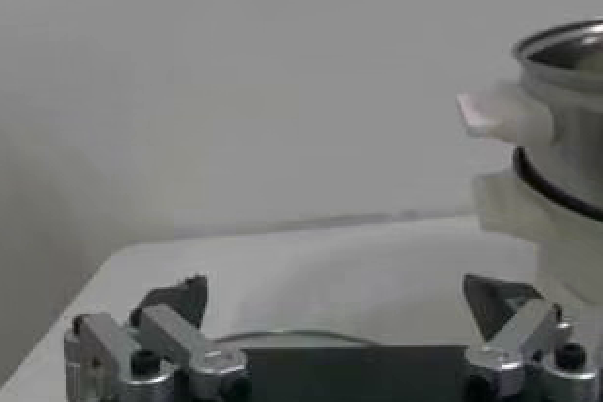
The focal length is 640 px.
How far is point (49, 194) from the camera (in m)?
0.76
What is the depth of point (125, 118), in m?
0.73
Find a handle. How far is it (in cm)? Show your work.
Pixel: (504, 114)
Endpoints: (461, 115), (551, 115)
Size in the image = 551 - 461 = 90 px
True size ~ 4.9 cm
Depth = focal length * true size / size in the image = 640 * 4.9 / 90 = 34.8 cm
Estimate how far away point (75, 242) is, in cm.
77.5
